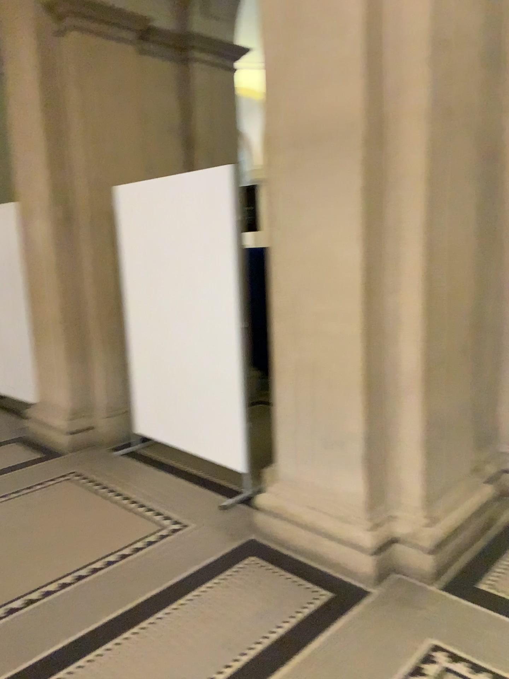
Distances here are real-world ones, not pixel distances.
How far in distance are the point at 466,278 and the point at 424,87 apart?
0.99 m

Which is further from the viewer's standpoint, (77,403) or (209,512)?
(77,403)

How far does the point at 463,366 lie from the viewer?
290cm

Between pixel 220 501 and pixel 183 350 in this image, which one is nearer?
pixel 220 501

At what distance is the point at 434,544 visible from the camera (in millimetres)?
2504

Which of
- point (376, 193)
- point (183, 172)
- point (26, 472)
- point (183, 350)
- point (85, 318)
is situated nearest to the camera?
point (376, 193)

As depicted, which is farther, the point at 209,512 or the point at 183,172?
the point at 183,172

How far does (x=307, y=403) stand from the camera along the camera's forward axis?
2.66 metres

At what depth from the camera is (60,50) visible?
154 inches

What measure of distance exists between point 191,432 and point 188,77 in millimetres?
2995

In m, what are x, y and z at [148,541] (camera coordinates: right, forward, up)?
(-0.55, 2.91, -1.05)

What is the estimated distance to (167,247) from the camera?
359 centimetres

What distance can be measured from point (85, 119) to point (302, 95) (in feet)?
7.32

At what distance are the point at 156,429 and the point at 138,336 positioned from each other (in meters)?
0.67

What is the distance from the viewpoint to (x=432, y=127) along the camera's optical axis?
236cm

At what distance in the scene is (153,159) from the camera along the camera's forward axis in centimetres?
456

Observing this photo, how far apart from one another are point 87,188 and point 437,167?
8.72ft

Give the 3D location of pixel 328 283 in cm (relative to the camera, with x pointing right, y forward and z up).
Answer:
(32, 248, 24)

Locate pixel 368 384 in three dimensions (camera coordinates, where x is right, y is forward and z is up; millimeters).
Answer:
(509, 2537, -212)

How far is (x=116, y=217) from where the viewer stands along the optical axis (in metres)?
3.98

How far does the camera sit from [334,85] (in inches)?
91.2

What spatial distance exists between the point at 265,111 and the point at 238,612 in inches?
85.6

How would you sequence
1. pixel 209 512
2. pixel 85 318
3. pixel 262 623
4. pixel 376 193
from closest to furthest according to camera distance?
pixel 262 623 < pixel 376 193 < pixel 209 512 < pixel 85 318
